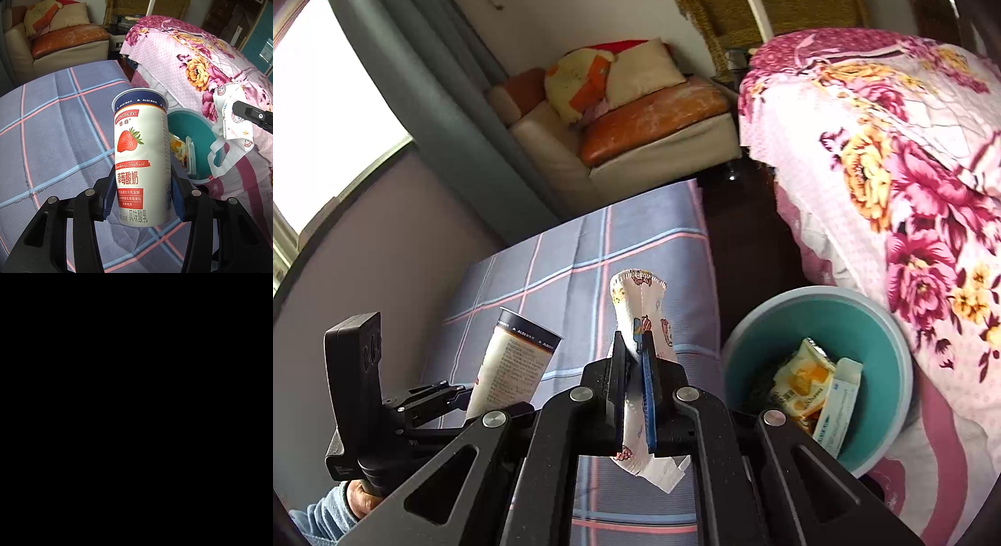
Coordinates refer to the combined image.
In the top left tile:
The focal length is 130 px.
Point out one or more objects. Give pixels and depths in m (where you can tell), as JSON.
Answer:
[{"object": "teal trash bin", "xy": [190, 126], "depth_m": 0.430}, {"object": "floral pink quilt", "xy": [198, 63], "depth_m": 0.364}, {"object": "blue plaid bed", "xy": [47, 136], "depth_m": 0.204}, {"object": "white strawberry yogurt cup", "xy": [140, 160], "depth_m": 0.085}, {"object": "mask", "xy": [229, 128]}]

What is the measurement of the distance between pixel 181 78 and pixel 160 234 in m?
0.480

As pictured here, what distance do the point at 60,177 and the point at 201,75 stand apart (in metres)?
0.474

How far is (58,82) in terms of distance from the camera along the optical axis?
0.278 meters

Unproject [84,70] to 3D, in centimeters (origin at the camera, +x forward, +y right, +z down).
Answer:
(31.7, -15.1, -18.8)

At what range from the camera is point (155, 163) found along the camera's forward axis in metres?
0.087

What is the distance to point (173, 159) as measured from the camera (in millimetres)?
233

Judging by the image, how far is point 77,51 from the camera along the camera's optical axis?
735mm

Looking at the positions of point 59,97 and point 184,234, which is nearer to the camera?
point 184,234

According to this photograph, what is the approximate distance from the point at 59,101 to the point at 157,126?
0.255 meters

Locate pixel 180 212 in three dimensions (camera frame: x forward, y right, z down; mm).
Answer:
(67, 27, 47)

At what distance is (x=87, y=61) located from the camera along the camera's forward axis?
88.0 cm

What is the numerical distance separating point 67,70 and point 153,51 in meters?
0.365

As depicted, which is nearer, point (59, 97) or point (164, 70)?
point (59, 97)

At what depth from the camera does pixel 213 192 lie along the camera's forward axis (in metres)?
0.483

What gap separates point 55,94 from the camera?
25.5 cm

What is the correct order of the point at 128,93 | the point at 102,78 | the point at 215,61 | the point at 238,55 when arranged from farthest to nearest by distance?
the point at 238,55
the point at 215,61
the point at 102,78
the point at 128,93

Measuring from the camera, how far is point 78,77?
29.8 cm
